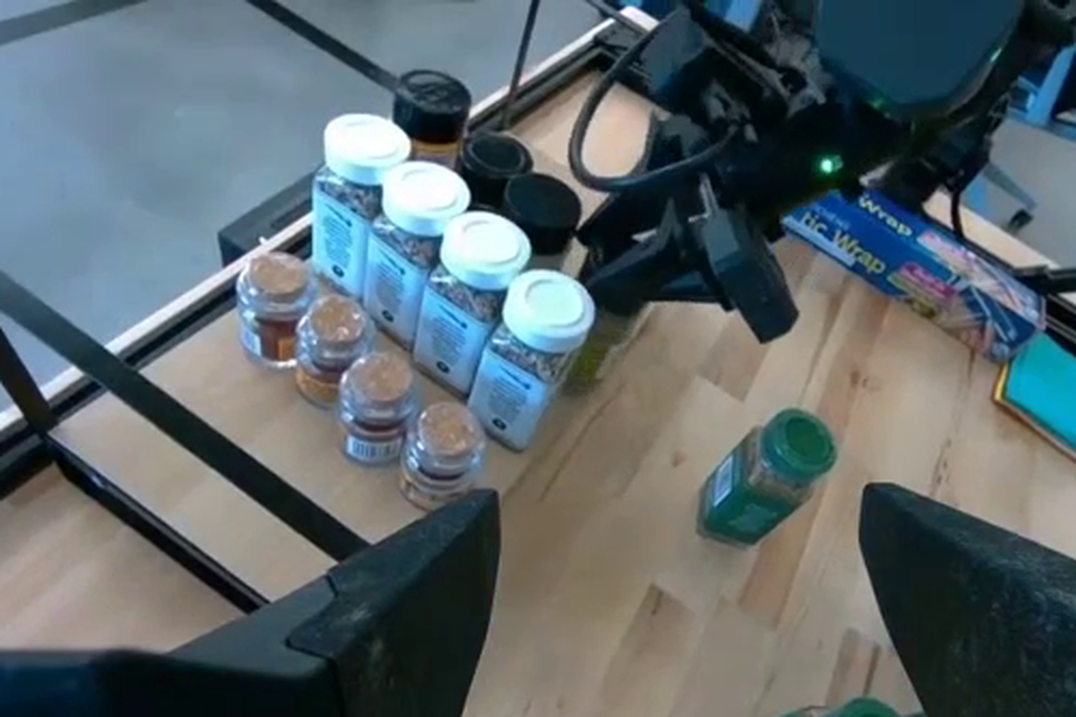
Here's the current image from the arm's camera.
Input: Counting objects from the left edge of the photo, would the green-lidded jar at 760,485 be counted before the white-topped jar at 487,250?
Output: no
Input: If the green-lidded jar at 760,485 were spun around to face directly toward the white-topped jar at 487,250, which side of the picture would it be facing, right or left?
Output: left
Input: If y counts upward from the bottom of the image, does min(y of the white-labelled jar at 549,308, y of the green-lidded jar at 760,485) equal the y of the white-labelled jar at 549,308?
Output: no
